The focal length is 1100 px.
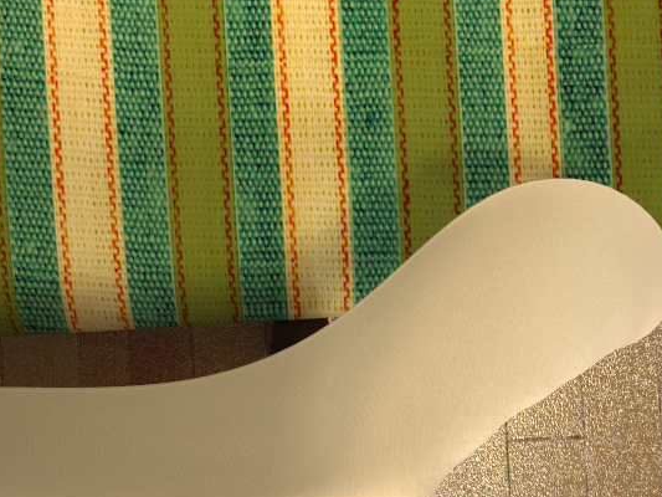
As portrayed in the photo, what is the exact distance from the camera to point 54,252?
36.4 inches

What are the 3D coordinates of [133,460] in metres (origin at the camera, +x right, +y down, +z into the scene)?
(-0.11, 0.12, 0.61)

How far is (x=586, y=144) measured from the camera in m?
0.93

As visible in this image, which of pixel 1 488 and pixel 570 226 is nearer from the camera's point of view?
pixel 1 488

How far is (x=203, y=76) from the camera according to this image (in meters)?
0.91

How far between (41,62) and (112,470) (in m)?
0.43

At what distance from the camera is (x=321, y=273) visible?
3.09ft

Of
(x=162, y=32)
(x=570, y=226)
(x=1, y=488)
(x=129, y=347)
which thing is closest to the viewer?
(x=1, y=488)

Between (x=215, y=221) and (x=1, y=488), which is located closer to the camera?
(x=1, y=488)

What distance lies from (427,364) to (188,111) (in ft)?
1.28

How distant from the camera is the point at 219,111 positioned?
0.92m

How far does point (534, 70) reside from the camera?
0.92m

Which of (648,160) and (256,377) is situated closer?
(256,377)

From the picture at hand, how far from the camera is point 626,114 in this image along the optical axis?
3.05ft

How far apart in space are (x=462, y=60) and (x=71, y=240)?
36 cm

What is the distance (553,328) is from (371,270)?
0.29 metres

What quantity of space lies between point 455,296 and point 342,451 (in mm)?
138

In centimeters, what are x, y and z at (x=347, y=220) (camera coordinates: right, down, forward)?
(1, -2, 93)

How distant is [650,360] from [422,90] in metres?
0.54

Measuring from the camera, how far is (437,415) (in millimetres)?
584

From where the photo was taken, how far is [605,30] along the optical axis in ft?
3.03

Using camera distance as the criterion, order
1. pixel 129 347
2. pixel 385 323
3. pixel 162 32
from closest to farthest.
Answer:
pixel 385 323 < pixel 162 32 < pixel 129 347

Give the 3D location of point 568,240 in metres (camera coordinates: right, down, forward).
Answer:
(0.15, -0.01, 0.72)
